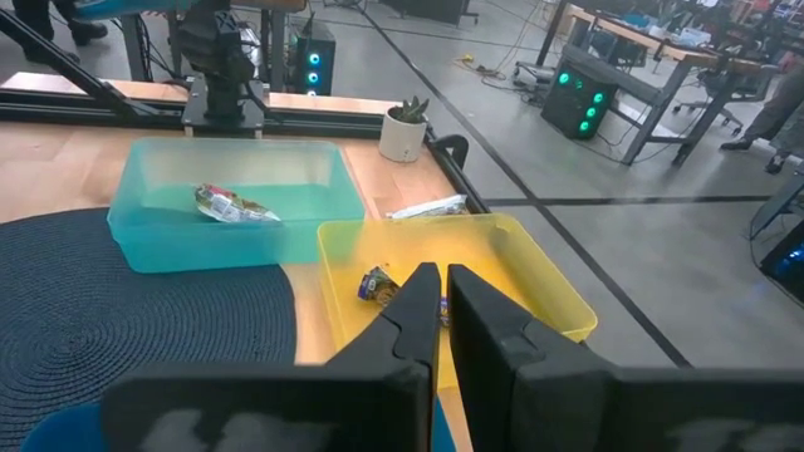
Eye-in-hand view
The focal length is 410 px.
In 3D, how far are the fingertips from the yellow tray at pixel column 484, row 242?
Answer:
roughly 44.2 cm
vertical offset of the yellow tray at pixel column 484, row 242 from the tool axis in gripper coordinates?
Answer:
down 15.9 cm
